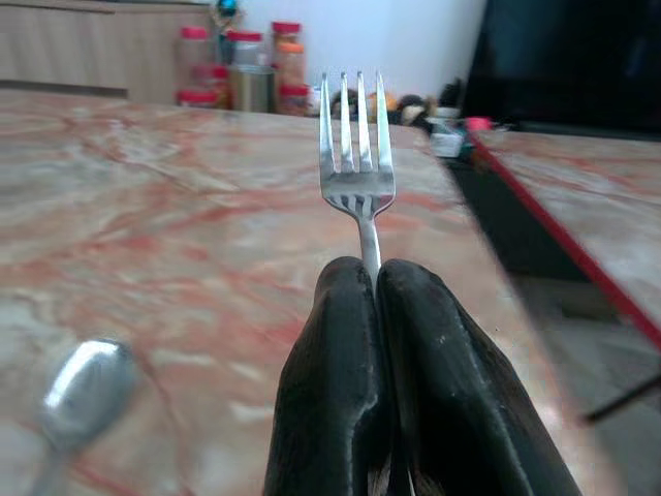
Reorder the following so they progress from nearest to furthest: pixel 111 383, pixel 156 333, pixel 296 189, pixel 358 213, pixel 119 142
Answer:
1. pixel 358 213
2. pixel 111 383
3. pixel 156 333
4. pixel 296 189
5. pixel 119 142

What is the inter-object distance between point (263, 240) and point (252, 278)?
6.1cm

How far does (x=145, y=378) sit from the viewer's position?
23.7 cm

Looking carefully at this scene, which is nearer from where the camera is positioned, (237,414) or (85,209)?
(237,414)

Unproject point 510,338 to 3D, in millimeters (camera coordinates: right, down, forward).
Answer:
(125, 64, 291)

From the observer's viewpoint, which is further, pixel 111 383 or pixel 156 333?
pixel 156 333

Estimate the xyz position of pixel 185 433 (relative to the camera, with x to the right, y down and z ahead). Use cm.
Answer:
(-7.4, 9.4, 21.0)

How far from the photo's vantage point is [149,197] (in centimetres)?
44.0

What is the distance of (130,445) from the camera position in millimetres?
203

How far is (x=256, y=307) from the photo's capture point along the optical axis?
298mm

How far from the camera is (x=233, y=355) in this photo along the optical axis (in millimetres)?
257

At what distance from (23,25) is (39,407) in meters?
0.993

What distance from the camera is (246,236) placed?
38.6 cm

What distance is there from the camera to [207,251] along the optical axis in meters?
0.357

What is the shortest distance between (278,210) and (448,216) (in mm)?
186

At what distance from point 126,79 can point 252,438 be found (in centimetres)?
94.2

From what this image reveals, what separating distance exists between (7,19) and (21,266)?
86.1cm

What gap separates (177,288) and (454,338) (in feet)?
0.916

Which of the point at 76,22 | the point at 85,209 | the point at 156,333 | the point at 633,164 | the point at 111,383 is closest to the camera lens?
the point at 111,383

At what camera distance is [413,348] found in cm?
6.7

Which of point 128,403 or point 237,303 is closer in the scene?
point 128,403

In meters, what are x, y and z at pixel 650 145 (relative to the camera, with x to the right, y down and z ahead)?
(0.665, -0.213, 0.865)

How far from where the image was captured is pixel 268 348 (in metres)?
0.265
